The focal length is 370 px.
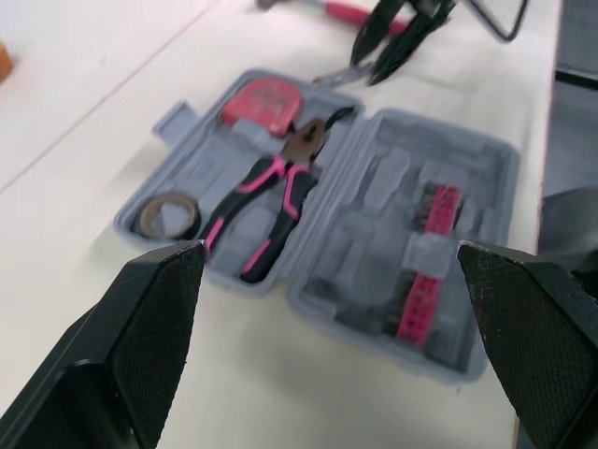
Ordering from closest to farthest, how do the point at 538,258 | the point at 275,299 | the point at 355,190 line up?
the point at 538,258 → the point at 275,299 → the point at 355,190

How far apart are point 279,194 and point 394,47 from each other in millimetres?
185

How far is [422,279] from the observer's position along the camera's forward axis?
0.754 feet

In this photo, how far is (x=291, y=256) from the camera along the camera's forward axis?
0.781 feet

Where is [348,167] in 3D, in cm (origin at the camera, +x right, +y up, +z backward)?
(3.8, 4.1, -27.9)

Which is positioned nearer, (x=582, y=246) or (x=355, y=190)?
(x=355, y=190)

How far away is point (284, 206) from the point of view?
10.15 inches

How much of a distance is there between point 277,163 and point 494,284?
0.210 m

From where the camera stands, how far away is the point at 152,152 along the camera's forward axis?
30.5 centimetres

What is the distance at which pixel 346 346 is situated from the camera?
216mm

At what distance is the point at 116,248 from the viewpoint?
0.828 ft

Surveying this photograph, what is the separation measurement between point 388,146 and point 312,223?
10.1 cm

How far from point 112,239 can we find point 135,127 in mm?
117

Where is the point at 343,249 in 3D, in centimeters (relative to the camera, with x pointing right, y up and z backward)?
(3.0, -1.8, -24.9)

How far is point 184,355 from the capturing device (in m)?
0.084

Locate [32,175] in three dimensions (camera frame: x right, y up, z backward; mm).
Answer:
(-215, 38, -292)

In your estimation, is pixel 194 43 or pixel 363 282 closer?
pixel 363 282

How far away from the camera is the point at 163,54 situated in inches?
15.25

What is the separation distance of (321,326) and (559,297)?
0.521ft

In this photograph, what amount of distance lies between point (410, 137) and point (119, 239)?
0.784 ft

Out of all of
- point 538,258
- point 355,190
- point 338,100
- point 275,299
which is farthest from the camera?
point 338,100

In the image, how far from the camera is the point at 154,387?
0.069 meters

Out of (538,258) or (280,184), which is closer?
(538,258)
